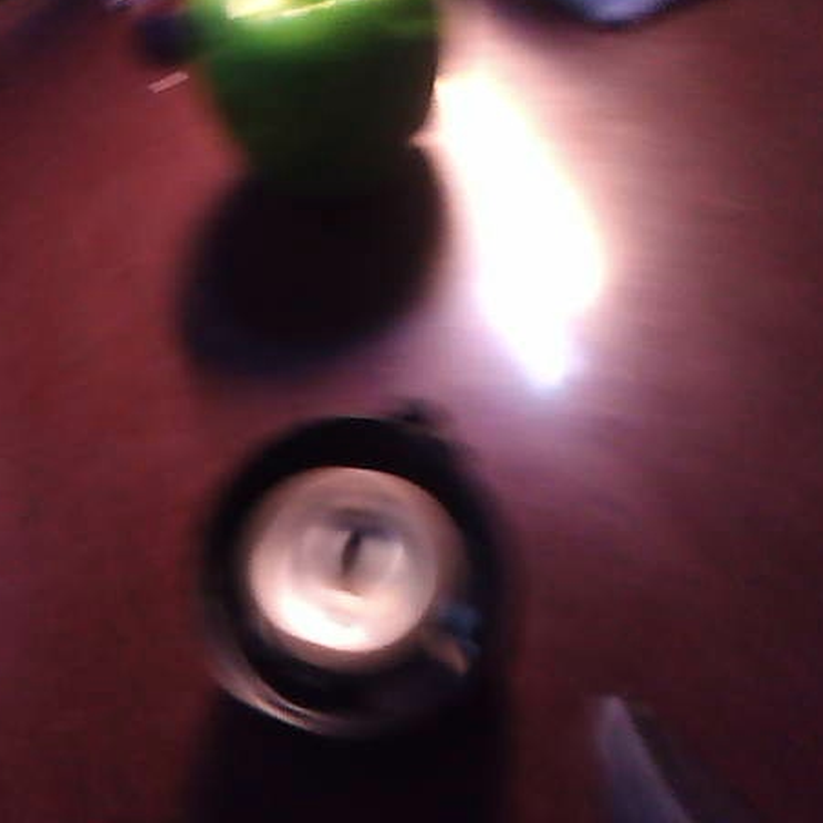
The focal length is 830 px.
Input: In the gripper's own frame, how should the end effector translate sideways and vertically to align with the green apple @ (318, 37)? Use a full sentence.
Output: It's 0.1 in right and 1.8 in up in the gripper's frame.
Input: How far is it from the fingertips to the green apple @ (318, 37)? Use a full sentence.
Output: The distance separating the green apple @ (318, 37) from the fingertips is 6.7 in.
